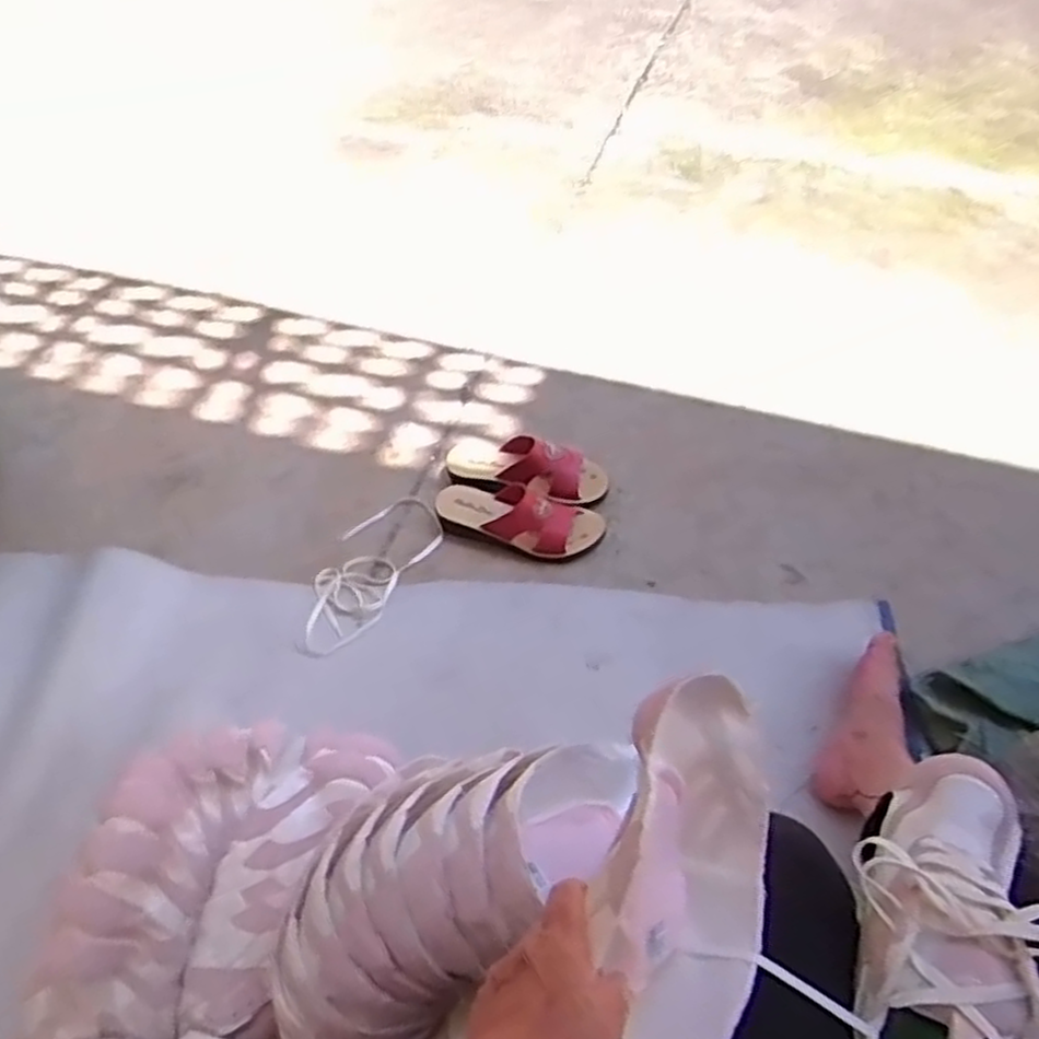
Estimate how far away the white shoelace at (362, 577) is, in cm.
116.0
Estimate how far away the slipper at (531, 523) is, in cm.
118.1
